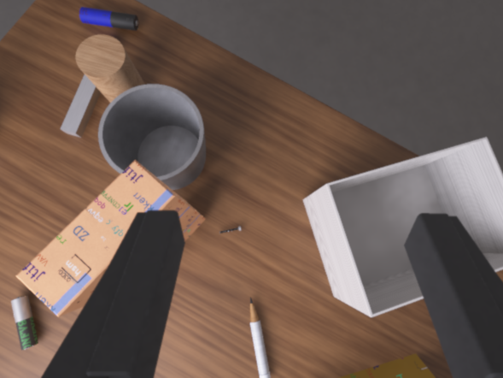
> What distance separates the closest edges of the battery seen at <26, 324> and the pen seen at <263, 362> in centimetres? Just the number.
21.6
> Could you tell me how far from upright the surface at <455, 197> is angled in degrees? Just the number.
0
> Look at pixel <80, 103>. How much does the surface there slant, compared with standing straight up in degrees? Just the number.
90
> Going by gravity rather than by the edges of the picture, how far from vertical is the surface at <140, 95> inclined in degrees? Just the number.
2
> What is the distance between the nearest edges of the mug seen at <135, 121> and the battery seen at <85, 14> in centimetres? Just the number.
12.6
